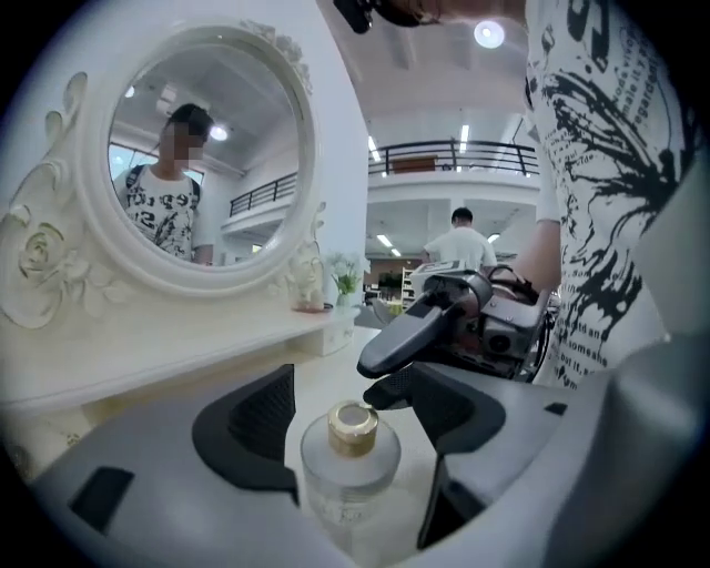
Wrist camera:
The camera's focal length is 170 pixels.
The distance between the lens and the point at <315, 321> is 337 mm.
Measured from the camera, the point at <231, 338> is 188 mm away.
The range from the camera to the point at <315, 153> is 412 mm.
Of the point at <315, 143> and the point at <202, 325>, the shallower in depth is the point at <202, 325>.
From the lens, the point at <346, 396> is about 232 mm away.
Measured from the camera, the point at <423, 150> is 2746 mm away.
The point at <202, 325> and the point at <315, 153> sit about 508 mm from each other.
